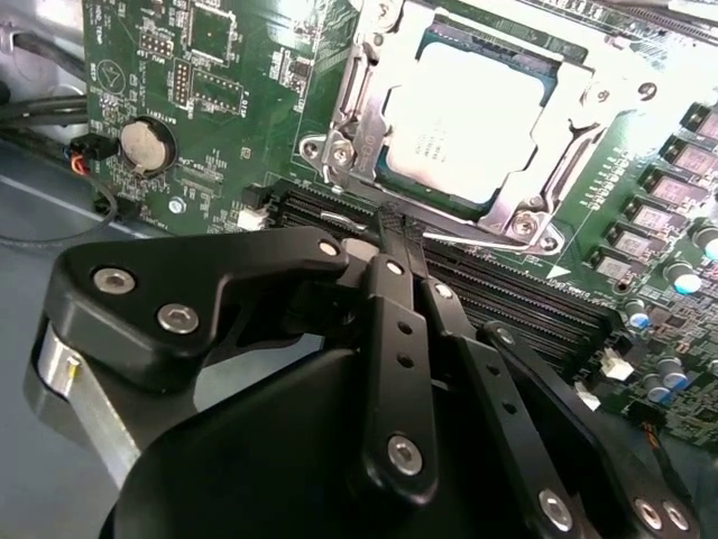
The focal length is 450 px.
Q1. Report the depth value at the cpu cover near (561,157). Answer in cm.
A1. 14.1 cm

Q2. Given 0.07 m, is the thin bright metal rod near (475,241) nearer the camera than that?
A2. no

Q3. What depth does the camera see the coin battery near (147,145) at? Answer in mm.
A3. 176 mm

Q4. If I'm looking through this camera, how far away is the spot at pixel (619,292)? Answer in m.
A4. 0.164 m

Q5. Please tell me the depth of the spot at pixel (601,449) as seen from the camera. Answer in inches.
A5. 3.4 in

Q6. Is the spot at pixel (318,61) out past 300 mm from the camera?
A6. no

